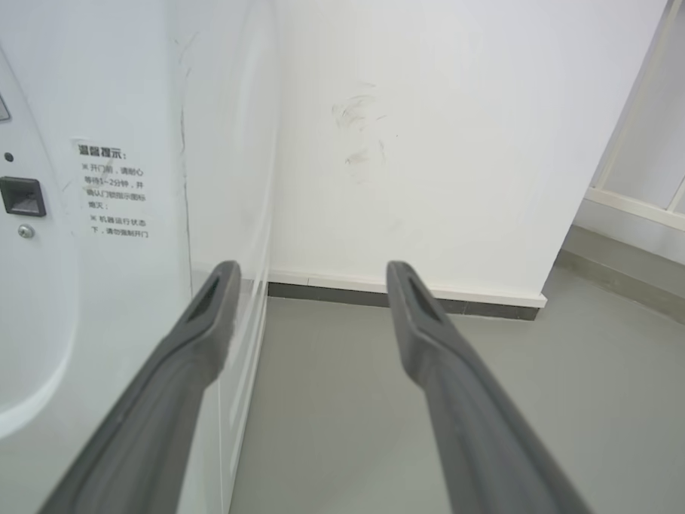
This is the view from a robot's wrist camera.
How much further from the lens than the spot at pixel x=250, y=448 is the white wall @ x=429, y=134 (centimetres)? 19.3 centimeters
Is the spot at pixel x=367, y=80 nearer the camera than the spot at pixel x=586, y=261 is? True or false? True
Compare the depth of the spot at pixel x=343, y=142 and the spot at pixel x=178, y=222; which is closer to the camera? The spot at pixel x=178, y=222
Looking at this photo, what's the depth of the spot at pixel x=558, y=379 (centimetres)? 82.8 centimeters
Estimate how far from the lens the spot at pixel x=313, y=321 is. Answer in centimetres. 88.4 centimeters
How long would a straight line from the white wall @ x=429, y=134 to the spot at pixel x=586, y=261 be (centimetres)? 79.6 centimeters
